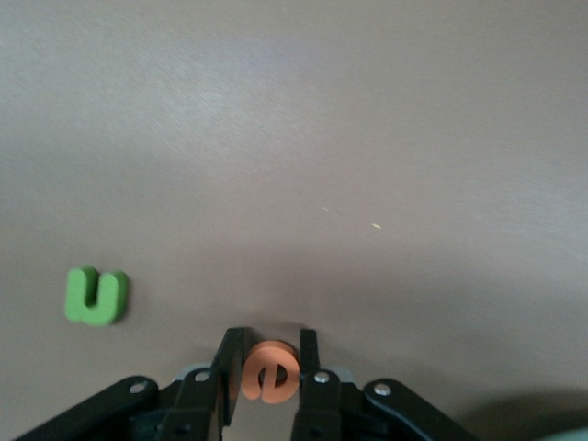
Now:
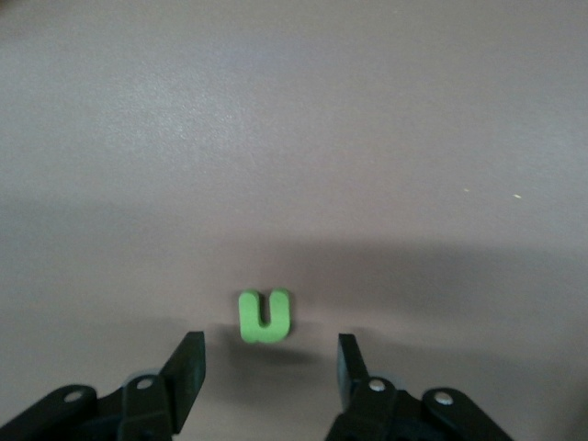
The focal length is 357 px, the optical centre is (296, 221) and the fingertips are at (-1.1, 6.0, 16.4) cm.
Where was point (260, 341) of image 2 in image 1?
[83, 321]
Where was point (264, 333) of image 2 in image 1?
[88, 314]
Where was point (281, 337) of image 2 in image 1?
[104, 321]
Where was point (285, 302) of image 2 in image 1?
[115, 286]
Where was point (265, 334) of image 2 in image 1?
[89, 315]
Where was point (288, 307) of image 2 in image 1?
[117, 291]
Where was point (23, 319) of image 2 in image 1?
out of view
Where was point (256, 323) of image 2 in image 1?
[82, 303]
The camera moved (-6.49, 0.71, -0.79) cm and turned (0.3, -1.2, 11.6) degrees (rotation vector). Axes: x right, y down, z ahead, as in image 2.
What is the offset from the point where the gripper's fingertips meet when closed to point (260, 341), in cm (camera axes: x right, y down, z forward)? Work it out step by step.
In image 1: (83, 321)
Lens distortion: small
Corrected for the turn = (83, 321) rotated by (-0.3, 1.2, -11.6) degrees = (117, 362)
Disparity in x = 117 - 260 = -143 px
Pixels from centre = 117 - 296 = -179 px
Depth = (focal length * move right - pixels from centre * move ahead) / disparity = (357 * (-6.49) - (-179) * (-0.79)) / (-143) = (-2316.93 - 141.41) / (-143) = -2458.34 / (-143) = 17.2 cm
Right of the camera = (x - centre x) * depth / focal length = (260 - 296) * 17.2 / 357 = -1.7 cm
Down from the camera = (y - centre y) * depth / focal length = (341 - 221) * 17.2 / 357 = 5.8 cm
Offset = (right, down, depth) - fingertips = (-1.7, 5.8, 17.2) - (-1.1, 6.0, 16.4) = (-0.6, -0.2, 0.8) cm
If I closed now, would that point be between the fingertips? maybe
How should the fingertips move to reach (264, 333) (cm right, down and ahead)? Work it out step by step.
In image 1: (88, 314)
Lens distortion: small
Corrected for the turn = (88, 314) rotated by (-0.3, 1.2, -11.6) degrees = (120, 354)
Disparity in x = 120 - 264 = -144 px
Pixels from centre = 120 - 296 = -176 px
Depth = (focal length * move right - pixels from centre * move ahead) / disparity = (357 * (-6.49) - (-176) * (-0.79)) / (-144) = (-2316.93 - 139.04) / (-144) = -2455.97 / (-144) = 17.1 cm
Right of the camera = (x - centre x) * depth / focal length = (264 - 296) * 17.1 / 357 = -1.5 cm
Down from the camera = (y - centre y) * depth / focal length = (333 - 221) * 17.1 / 357 = 5.4 cm
Offset = (right, down, depth) - fingertips = (-1.5, 5.4, 17.1) - (-1.1, 6.0, 16.4) = (-0.4, -0.6, 0.7) cm
If I closed now, would that point be between the fingertips? maybe
